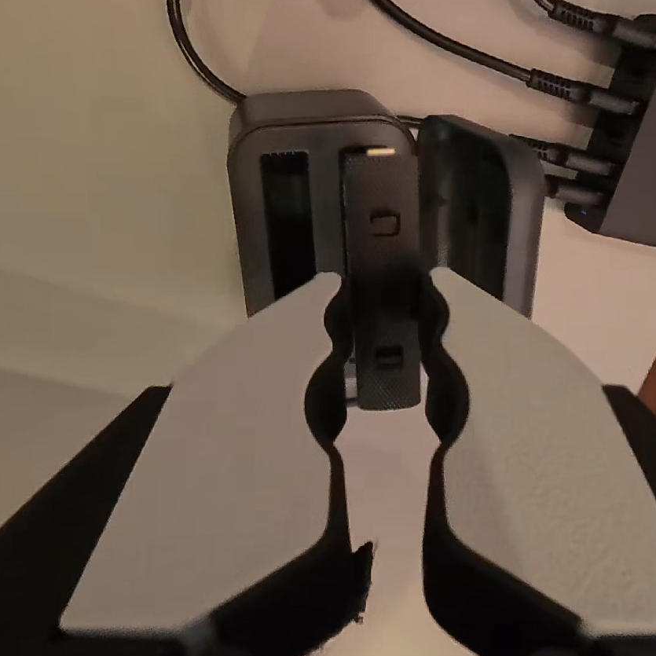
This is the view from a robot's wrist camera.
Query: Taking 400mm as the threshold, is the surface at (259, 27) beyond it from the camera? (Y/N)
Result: N
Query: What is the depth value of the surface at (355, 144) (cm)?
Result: ~15.6cm
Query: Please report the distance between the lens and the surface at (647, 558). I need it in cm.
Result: ~6.7cm
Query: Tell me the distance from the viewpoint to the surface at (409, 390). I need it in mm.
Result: ~147mm
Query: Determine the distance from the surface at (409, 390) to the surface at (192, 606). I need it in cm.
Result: ~8.8cm
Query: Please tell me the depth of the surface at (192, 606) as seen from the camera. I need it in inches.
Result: ~2.6in
